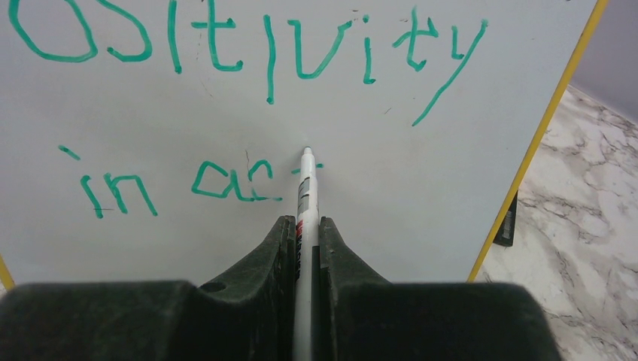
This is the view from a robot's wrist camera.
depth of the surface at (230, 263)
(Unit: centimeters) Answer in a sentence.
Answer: In this image, the depth of the surface at (230, 263) is roughly 23 cm.
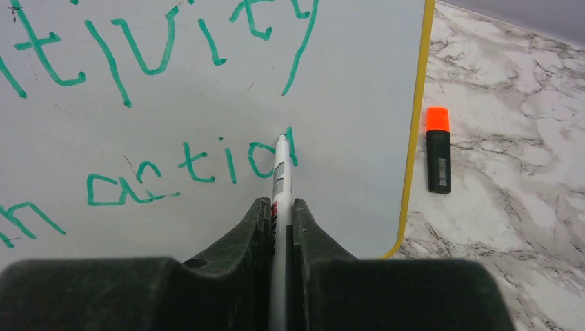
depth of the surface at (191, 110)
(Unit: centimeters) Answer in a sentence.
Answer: In this image, the depth of the surface at (191, 110) is roughly 17 cm.
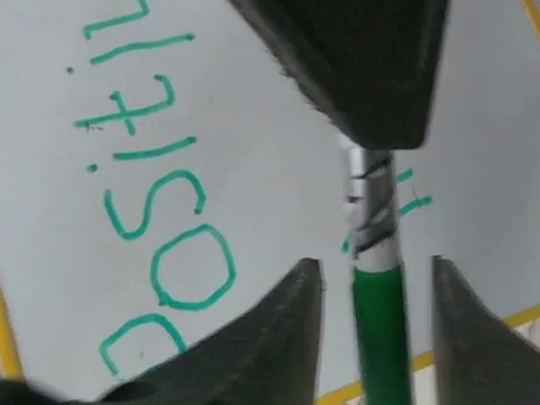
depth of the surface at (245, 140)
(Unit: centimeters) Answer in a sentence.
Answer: In this image, the depth of the surface at (245, 140) is roughly 28 cm.
